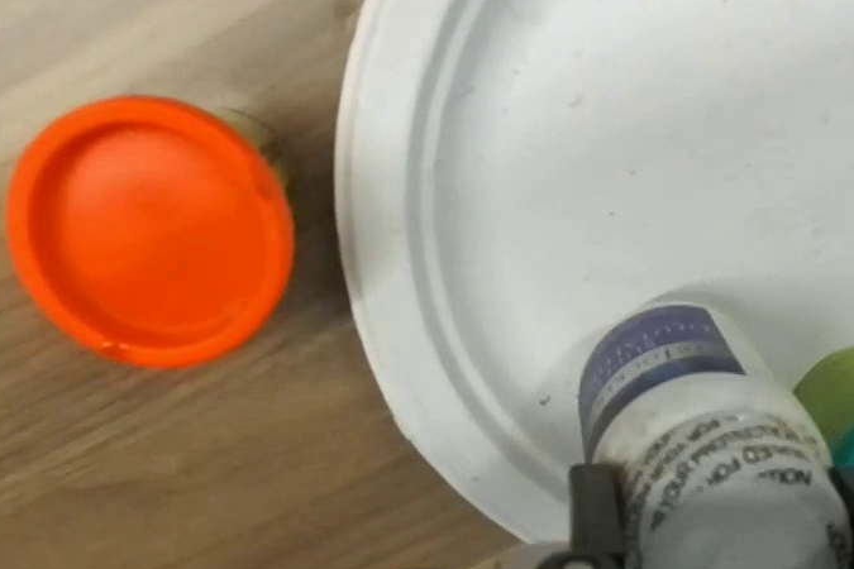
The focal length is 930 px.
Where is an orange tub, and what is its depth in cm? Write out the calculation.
Location: (148, 229)
Endpoints: (55, 324), (243, 136)
Apparent size = √((243 − 55)² + (324 − 136)²) = 266 px
Physical size ≈ 5.2 cm
Depth = focal length × physical size ÷ apparent size = 930 × 5.2 ÷ 266 = 18.2 cm
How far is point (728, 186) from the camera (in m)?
0.231
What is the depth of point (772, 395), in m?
0.167
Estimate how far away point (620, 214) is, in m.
0.232
